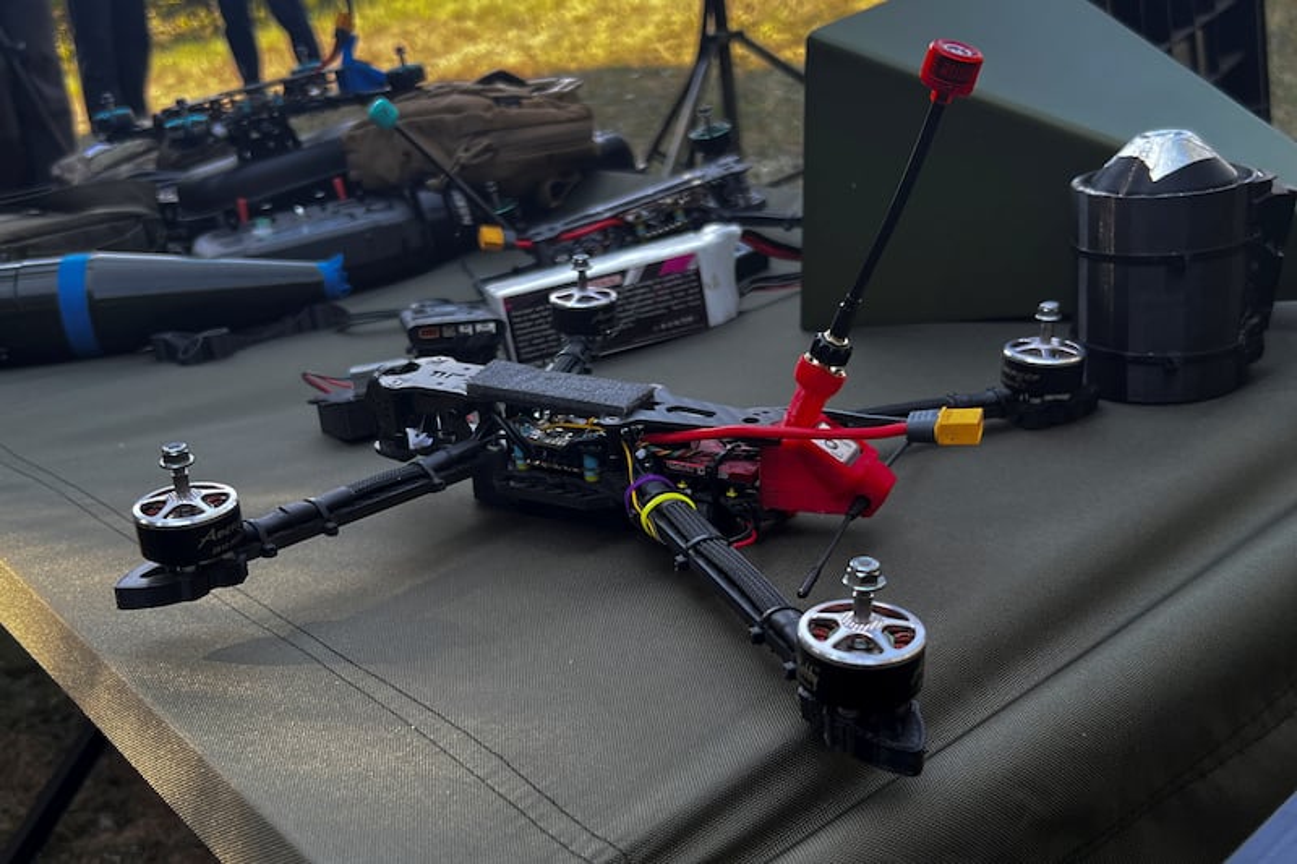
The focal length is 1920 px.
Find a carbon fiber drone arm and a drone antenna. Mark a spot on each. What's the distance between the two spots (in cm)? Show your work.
Carbon fiber drone arm: pixel (227, 542), depth ≈ 73.9 cm
Drone antenna: pixel (834, 341), depth ≈ 76.1 cm
Gap in the image plane ≈ 24.8 cm
Depth gap = 76.1 − 73.9 = 2.2 cm
Total distance = √(gap in the image plane² + depth gap²) = √(24.8² + 2.2²) = 24.9 cm
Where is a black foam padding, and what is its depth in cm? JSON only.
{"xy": [558, 389], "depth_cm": 79.8}
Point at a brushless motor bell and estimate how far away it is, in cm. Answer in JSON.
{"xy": [861, 647], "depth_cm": 62.5}
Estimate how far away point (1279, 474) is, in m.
0.844
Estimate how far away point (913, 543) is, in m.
0.796
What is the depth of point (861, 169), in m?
1.101
